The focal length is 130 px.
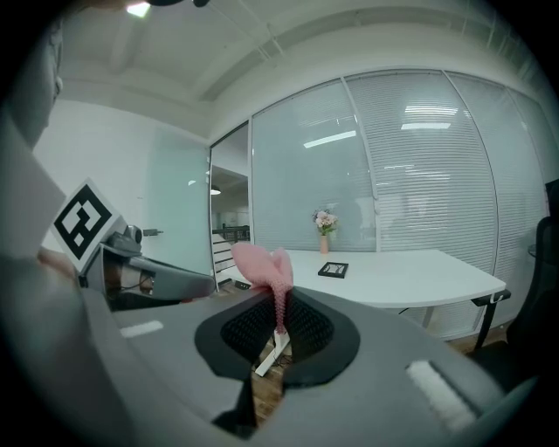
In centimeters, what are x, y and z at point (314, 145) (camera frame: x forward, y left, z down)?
(97.3, -27.6, -61.9)

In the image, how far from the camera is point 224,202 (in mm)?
2062

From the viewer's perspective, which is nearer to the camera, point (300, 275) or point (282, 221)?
point (300, 275)

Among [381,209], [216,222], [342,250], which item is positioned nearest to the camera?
[381,209]

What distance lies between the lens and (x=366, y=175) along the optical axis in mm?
791

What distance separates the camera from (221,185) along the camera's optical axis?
2086 mm

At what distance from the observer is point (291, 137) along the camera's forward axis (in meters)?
1.08

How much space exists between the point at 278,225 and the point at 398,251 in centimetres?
94.8

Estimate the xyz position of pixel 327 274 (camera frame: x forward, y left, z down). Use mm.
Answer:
(512, -193, 224)

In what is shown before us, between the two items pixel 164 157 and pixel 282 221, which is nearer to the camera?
pixel 282 221

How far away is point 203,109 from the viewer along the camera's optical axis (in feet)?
5.47

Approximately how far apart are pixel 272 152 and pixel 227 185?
1143mm

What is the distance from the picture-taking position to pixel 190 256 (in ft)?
5.08

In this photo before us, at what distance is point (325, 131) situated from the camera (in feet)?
3.02

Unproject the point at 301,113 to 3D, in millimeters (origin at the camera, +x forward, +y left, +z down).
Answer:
(1015, -192, -993)

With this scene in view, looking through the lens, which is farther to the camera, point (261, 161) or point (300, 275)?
point (261, 161)

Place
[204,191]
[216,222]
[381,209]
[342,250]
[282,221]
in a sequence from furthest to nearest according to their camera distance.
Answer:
1. [216,222]
2. [204,191]
3. [282,221]
4. [342,250]
5. [381,209]

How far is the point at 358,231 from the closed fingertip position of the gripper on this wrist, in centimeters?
90.7

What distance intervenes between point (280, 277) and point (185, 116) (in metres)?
2.56

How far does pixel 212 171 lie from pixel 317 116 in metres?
1.74

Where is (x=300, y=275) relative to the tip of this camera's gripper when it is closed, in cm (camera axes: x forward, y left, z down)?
(43.6, -9.3, 18.3)

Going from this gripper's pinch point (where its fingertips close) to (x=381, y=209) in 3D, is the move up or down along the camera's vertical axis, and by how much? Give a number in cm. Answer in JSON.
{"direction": "up", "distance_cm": 13.2}

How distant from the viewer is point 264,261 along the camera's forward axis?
0.394 ft

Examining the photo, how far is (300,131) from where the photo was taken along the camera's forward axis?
102.9cm

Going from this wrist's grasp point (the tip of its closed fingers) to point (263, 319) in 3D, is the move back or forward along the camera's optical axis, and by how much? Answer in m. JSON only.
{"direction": "back", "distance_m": 0.025}

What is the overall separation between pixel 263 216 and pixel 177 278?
1155mm

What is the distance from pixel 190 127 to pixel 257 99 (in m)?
1.11
